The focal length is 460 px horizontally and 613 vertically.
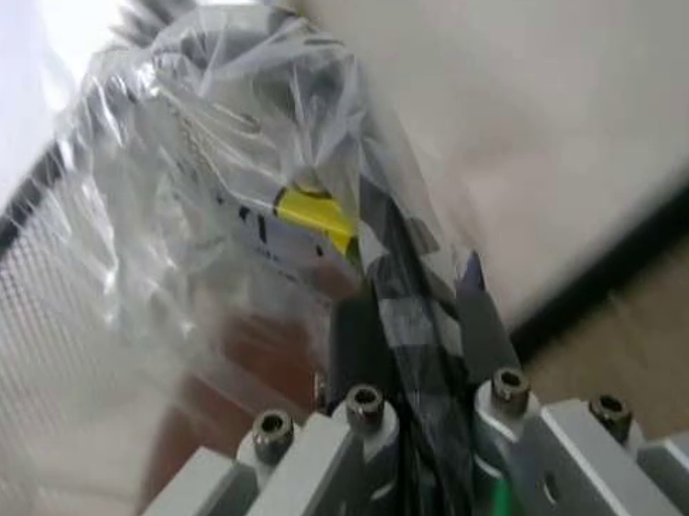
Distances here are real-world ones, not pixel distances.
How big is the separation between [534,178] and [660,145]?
0.102 m

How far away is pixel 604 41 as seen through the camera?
0.356 m

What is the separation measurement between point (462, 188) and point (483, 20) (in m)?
0.108

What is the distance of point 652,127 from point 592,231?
81 millimetres

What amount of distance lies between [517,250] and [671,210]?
0.132 metres

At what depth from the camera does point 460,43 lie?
368 mm

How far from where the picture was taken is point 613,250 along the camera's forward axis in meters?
0.425

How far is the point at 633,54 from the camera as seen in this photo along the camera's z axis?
35.7 centimetres

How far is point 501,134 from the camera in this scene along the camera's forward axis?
0.394 meters

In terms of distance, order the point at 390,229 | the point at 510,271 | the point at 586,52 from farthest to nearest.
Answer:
the point at 510,271 > the point at 586,52 > the point at 390,229

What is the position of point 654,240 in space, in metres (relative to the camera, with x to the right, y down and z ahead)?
(0.284, -0.012, 0.415)

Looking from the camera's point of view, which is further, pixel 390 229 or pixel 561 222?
pixel 561 222

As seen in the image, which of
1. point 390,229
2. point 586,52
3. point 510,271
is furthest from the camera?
point 510,271

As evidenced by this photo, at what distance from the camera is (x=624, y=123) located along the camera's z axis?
1.242 feet

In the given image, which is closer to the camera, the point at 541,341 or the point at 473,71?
the point at 473,71

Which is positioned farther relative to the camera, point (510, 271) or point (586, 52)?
point (510, 271)

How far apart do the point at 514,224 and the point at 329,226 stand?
33.0 cm

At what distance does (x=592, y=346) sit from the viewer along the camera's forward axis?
45.0 centimetres

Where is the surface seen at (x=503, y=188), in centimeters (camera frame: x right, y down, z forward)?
(14.3, -4.7, 41.4)

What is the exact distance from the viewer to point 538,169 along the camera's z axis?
403 mm

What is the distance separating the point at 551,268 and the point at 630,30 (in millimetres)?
167

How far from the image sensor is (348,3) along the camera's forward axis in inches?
14.28

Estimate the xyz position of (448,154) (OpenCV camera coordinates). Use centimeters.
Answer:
(9.1, -6.8, 40.6)
